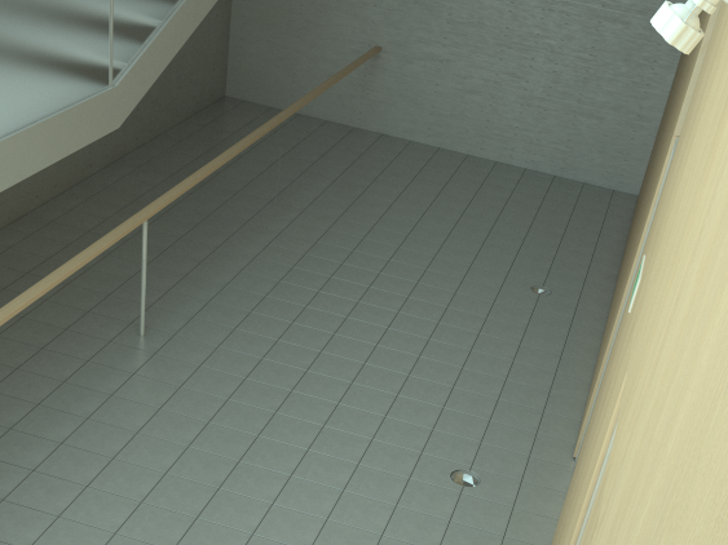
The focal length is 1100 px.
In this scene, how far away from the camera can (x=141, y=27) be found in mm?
7153

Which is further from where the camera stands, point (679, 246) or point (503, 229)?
point (503, 229)

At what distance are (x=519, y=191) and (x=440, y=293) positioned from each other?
3.03 metres

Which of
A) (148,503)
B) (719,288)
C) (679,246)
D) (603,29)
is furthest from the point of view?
(603,29)

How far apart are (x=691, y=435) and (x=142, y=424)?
18.3 feet

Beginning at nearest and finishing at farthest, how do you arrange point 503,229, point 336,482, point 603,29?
point 336,482
point 503,229
point 603,29

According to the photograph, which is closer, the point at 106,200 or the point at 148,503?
the point at 148,503

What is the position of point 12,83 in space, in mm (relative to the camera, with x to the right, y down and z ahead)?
(-1712, -876, 5824)

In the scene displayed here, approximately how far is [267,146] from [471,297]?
3577 millimetres

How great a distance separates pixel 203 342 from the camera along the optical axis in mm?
7747

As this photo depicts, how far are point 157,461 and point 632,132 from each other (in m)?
7.52

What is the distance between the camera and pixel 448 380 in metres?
7.78

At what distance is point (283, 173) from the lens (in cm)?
1121

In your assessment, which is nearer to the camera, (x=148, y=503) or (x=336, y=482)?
(x=148, y=503)

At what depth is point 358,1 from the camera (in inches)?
494

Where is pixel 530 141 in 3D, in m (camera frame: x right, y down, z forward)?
(1.78, -1.32, 12.51)

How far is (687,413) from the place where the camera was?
153 cm

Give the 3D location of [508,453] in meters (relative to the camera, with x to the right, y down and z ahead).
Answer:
(0.92, 1.13, 6.97)

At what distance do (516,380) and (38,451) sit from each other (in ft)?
11.2

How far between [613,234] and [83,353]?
575 cm

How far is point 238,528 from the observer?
5.81 meters

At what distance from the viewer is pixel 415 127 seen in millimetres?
12807

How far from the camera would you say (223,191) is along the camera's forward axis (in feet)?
34.5
